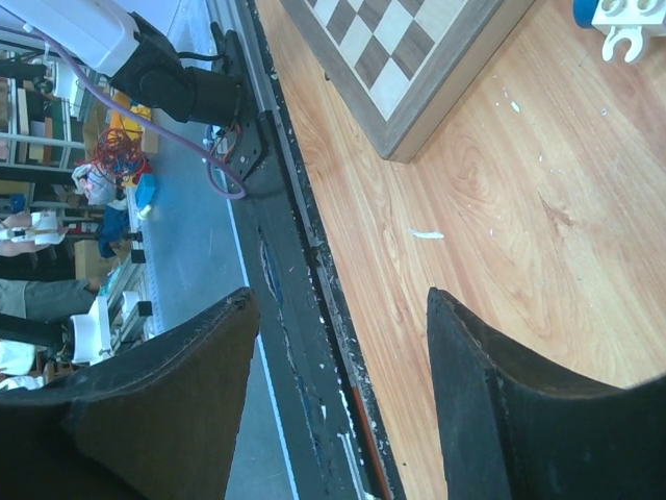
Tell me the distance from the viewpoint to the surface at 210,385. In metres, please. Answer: 0.105 metres.
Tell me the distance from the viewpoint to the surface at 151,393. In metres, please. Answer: 0.076 metres.
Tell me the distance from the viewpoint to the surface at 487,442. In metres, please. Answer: 0.073 metres.
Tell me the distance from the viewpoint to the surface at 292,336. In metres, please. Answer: 0.468 metres.
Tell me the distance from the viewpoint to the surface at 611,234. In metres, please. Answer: 0.226 metres.
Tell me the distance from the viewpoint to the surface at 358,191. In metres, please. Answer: 0.390 metres.
